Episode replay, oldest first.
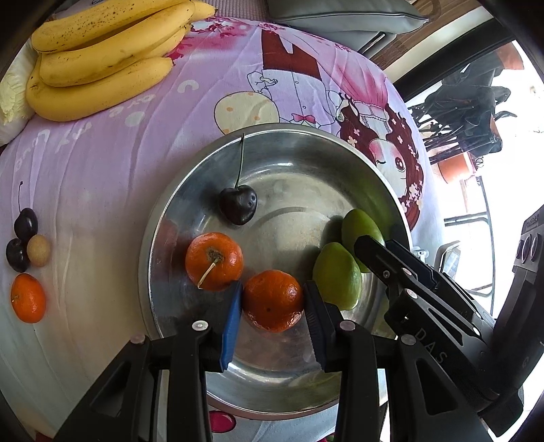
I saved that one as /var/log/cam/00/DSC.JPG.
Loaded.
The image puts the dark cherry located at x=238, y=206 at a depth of 14 cm.
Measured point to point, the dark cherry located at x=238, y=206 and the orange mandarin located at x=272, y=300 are 7 cm apart.
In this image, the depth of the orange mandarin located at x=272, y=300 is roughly 11 cm.
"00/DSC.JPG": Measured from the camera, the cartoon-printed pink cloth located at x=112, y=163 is 12 cm away.
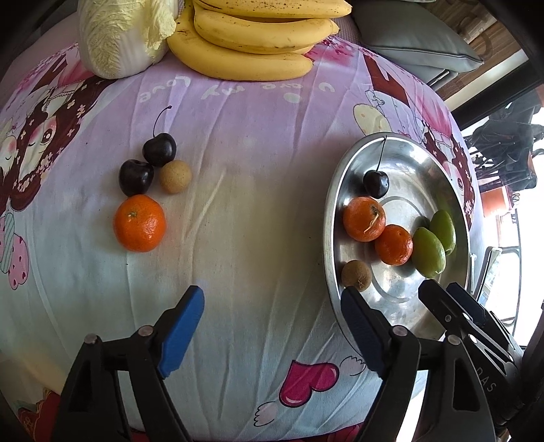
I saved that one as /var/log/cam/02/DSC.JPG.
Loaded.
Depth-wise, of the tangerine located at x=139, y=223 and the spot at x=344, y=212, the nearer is the tangerine located at x=139, y=223.
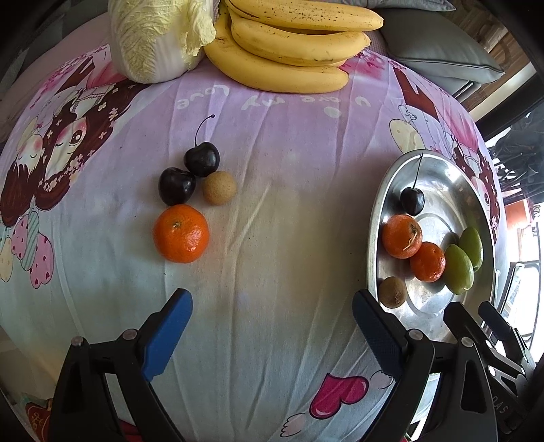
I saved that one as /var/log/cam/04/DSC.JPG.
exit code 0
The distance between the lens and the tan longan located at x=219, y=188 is 14 cm.
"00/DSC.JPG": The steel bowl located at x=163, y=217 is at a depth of 11 cm.
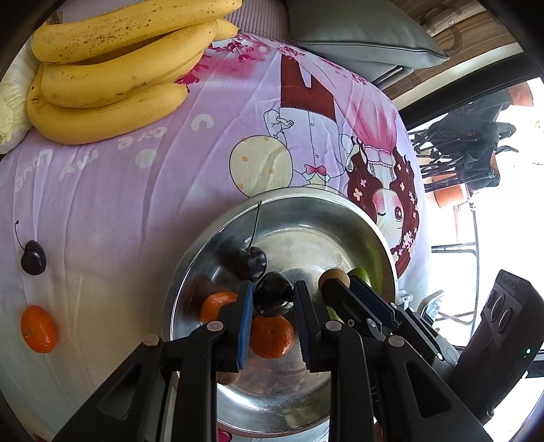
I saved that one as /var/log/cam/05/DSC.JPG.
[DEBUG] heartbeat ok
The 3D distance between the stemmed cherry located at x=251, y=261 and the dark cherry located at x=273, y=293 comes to 3 cm.
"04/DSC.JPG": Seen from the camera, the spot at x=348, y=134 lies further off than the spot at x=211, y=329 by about 4 cm.
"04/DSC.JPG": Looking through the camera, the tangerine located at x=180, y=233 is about 12 cm away.
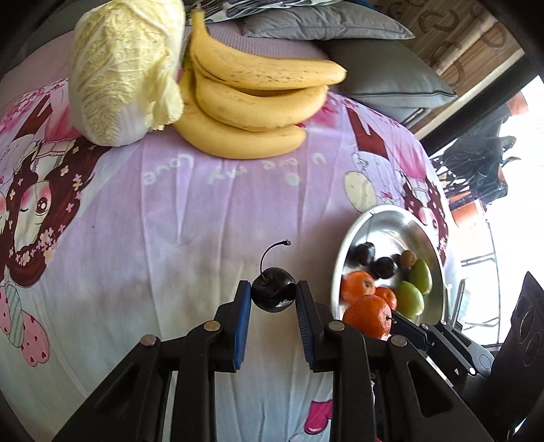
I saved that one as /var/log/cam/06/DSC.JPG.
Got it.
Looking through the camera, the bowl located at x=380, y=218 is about 23 cm away.
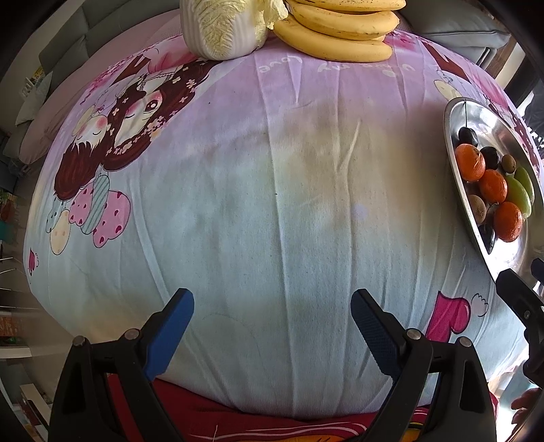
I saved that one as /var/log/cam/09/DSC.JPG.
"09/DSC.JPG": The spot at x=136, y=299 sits 15 cm from the camera.
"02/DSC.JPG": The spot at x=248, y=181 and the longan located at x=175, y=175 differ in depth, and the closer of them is the longan located at x=175, y=175.
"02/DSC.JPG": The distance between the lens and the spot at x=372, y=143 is 16 cm.
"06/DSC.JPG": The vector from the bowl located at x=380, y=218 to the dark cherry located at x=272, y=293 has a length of 18 cm.
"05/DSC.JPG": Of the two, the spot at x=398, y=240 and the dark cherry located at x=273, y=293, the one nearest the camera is the dark cherry located at x=273, y=293.
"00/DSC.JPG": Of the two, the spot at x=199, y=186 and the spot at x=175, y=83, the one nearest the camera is the spot at x=199, y=186.
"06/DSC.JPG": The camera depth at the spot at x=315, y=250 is 21 cm.
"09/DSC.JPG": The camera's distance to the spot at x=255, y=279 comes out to 14 cm.
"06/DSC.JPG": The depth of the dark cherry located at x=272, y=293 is 12 cm.
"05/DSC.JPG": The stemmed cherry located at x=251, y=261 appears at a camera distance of 15 cm.
